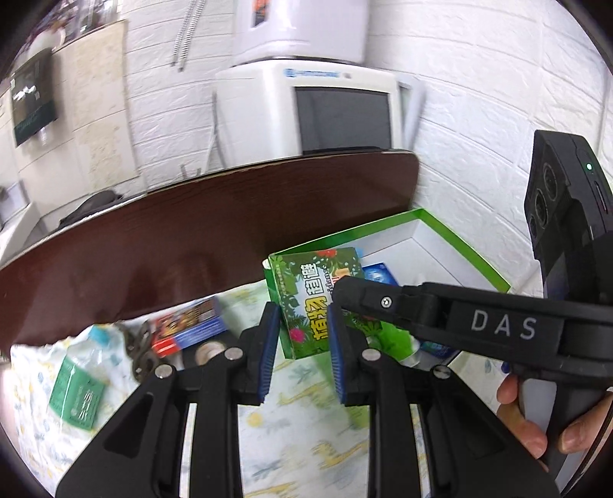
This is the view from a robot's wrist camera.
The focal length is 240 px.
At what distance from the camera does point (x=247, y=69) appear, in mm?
It's about 231 millimeters away.
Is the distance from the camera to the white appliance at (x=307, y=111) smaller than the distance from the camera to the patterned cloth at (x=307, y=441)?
No.
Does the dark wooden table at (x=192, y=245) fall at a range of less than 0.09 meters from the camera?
No.
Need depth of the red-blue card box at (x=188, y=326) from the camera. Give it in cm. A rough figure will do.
Approximately 22 centimeters.
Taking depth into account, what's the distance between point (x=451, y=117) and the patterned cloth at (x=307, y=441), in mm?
I get 439 millimeters.
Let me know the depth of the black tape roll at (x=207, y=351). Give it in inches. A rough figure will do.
Close to 9 inches.
